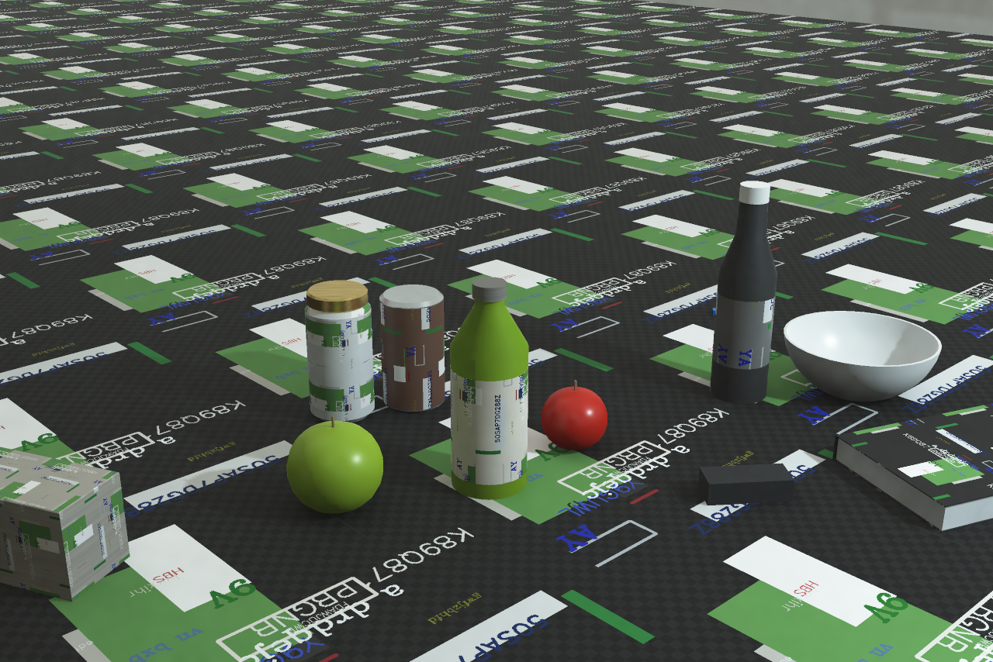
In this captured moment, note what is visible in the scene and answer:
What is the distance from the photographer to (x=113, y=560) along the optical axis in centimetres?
95.3

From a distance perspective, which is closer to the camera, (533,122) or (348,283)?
(348,283)

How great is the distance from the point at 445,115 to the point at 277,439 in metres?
1.674

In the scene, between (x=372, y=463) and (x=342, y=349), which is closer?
(x=372, y=463)

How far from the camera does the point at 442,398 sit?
1.245 metres

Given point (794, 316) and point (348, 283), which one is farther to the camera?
point (794, 316)

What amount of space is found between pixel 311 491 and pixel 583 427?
27.1 cm

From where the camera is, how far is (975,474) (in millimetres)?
1056

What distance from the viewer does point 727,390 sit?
125.7 cm

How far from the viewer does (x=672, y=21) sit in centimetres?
448.1

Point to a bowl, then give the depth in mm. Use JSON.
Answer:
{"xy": [860, 348], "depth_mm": 1343}

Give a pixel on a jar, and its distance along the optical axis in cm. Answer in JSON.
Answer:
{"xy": [340, 350], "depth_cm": 117.4}

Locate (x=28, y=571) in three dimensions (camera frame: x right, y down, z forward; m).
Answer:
(-0.363, 0.187, 0.919)

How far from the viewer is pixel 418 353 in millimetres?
1205

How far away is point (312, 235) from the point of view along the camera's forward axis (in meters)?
1.835

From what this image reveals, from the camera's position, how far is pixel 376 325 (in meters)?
1.472

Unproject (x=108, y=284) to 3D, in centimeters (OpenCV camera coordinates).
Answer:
(-52.8, -6.4, 161.5)

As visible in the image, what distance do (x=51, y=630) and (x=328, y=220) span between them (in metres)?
1.110

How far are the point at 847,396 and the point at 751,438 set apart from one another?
0.137m
